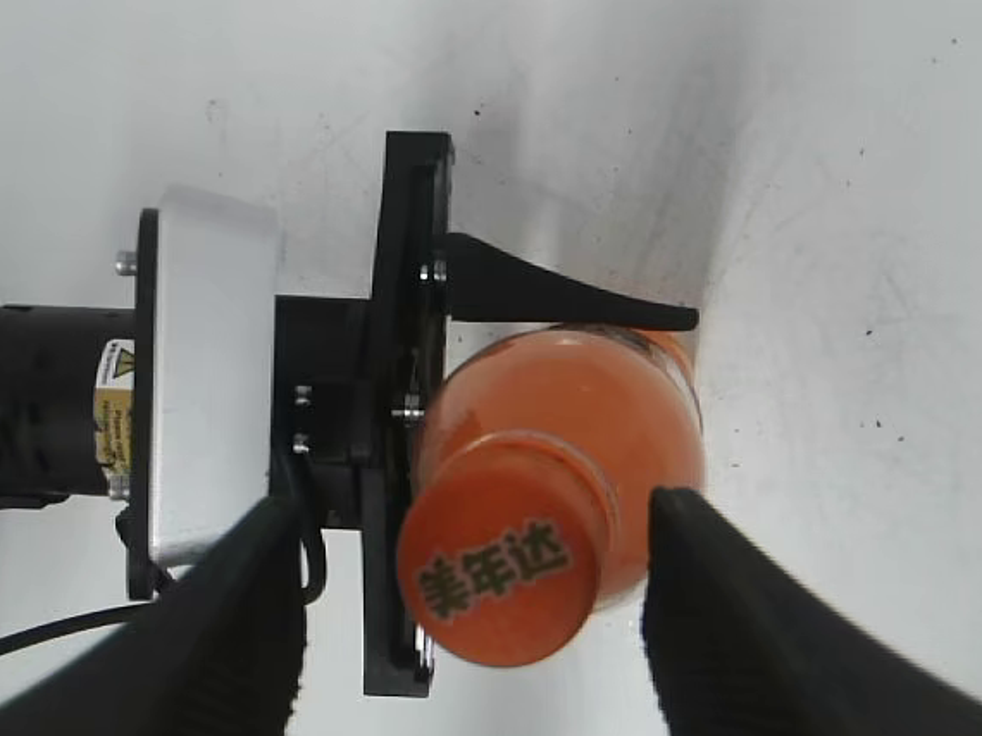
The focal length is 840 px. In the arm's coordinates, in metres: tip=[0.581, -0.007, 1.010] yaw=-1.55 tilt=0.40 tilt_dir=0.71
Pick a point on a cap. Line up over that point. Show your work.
Cap: pixel (502, 574)
Spot straight below the gripper: (476, 559)
Offset right in the picture ≈ 0.005 m
Offset up in the picture ≈ 0.002 m
Picture right, in the arm's axes = (cos(yaw), sin(yaw)) = (cos(-1.55), sin(-1.55)) = (0.021, -1.000)
Picture up, in the arm's axes = (-sin(yaw), cos(yaw)) = (1.000, 0.021)
Move = offset right * picture right + offset up * picture up = 0.005 * (0.021, -1.000) + 0.002 * (1.000, 0.021) = (0.002, -0.005) m
Goal = tip + move = (0.581, -0.007) + (0.002, -0.005) = (0.583, -0.012) m
Distance to move = sqrt(0.002^2 + (-0.005)^2) = 0.005 m
Lined up before moving (within 0.02 m)? 0.005 < 0.02, so yes
